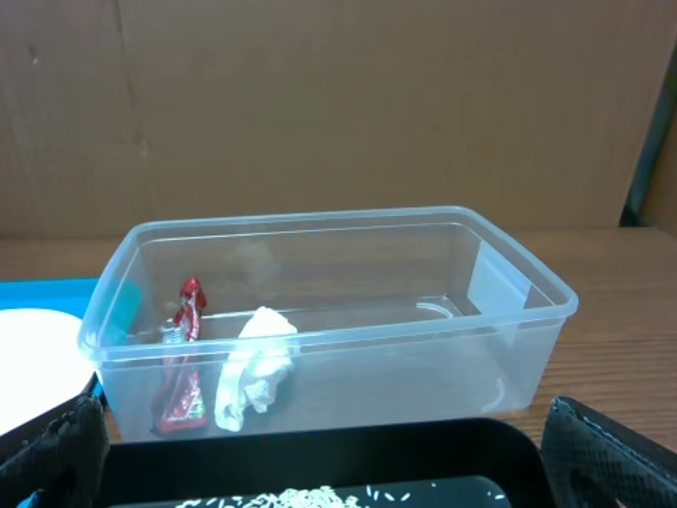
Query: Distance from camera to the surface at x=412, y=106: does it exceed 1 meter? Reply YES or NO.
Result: NO
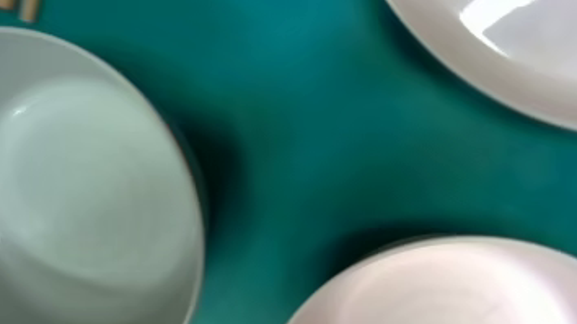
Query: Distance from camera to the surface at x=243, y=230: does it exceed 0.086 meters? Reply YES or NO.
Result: YES
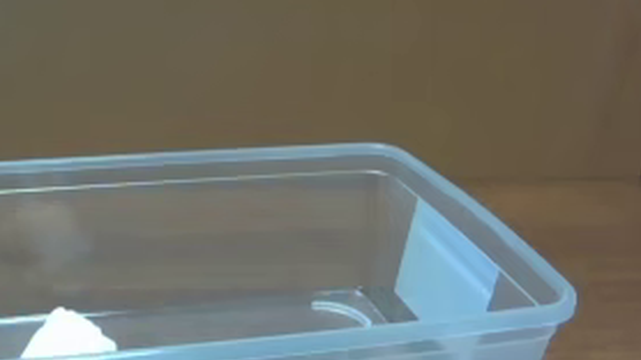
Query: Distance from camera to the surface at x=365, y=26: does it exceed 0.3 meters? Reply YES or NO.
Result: YES
